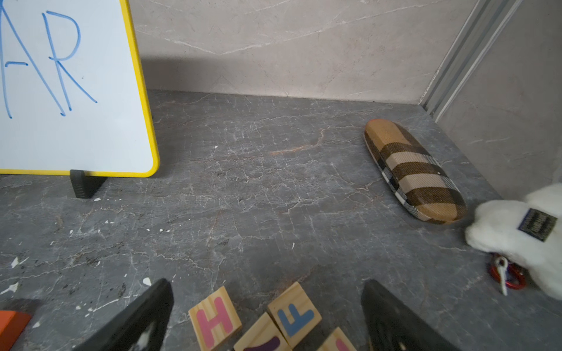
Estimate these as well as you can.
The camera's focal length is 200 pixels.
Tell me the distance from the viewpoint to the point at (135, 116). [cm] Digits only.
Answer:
20.0
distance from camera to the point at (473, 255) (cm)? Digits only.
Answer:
19.4
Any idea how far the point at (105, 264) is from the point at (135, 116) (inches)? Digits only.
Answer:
5.3
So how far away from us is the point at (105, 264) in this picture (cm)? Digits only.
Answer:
18.1
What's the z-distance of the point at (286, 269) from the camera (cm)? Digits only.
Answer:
18.2
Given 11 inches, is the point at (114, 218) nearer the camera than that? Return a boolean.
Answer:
true
